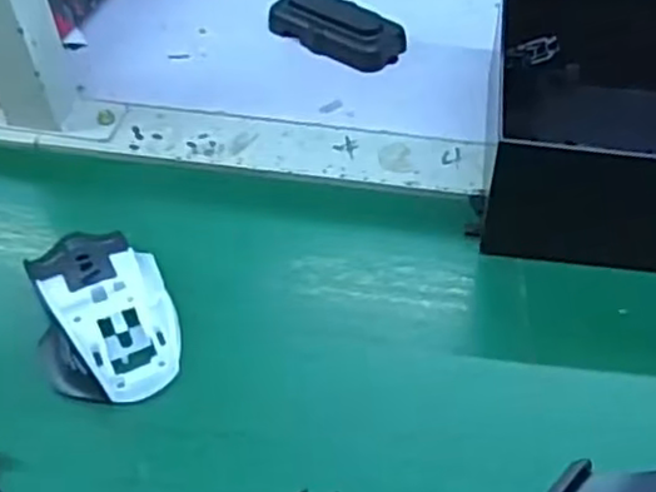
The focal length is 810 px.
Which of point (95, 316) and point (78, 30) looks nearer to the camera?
point (95, 316)

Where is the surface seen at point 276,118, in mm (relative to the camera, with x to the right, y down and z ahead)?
(-36, -90, 577)

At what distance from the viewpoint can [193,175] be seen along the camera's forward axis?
1.757 feet

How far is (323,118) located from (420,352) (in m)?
0.210

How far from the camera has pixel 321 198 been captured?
0.519 metres

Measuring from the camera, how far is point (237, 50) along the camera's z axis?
63.3cm

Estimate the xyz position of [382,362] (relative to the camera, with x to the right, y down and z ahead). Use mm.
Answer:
(29, 62, 432)

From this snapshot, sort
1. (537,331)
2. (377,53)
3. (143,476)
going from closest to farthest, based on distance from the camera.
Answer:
1. (143,476)
2. (537,331)
3. (377,53)

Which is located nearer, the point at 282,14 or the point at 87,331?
the point at 87,331

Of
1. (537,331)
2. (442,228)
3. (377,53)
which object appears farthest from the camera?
(377,53)

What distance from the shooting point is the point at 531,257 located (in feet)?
1.554

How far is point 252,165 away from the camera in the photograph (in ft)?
1.778

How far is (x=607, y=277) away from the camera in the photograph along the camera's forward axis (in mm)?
473

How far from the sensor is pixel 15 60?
1.689 ft

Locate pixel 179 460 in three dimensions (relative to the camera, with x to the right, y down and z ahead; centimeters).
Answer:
(-7.3, 10.6, 40.2)

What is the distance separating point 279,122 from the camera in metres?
0.574

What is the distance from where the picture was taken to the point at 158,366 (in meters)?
0.429

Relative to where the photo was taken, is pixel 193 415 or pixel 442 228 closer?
pixel 193 415

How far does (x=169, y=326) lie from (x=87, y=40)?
29.7 centimetres

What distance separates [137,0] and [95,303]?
0.336m

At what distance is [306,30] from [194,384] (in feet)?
1.029

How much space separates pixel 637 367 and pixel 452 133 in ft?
0.693

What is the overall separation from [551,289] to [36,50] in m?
0.348
